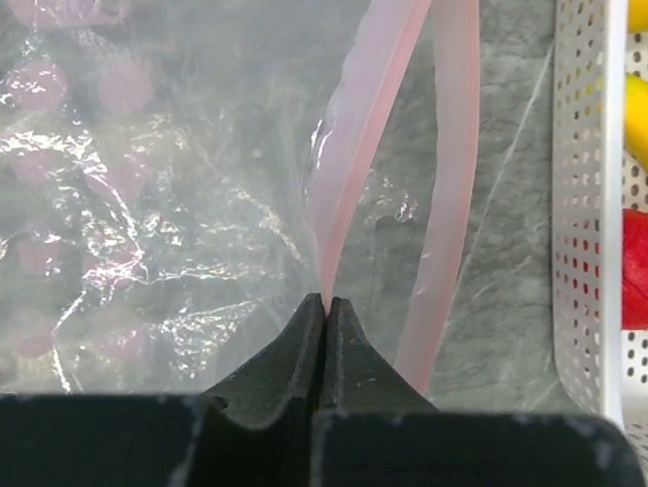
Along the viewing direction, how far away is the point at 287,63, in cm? 29.1 centimeters
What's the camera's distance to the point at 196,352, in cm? 29.6 centimeters
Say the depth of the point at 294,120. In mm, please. 294 millimeters
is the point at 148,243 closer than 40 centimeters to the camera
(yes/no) yes
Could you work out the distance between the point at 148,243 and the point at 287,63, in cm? 12.4 centimeters
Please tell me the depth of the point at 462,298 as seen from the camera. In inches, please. 12.5 inches
